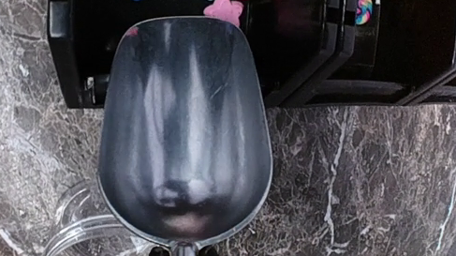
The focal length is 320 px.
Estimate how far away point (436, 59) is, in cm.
17.2
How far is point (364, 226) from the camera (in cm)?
27.6
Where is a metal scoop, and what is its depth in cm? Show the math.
Position in the image: (184, 159)
Edges: (99, 178), (271, 157)
Size in pixels = √((271 − 99)² + (178 − 157)²) = 173 px
Actual size ≈ 5.5 cm
Depth = focal length × actual size / size in pixels = 320 × 5.5 / 173 = 10.2 cm
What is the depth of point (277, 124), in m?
0.22
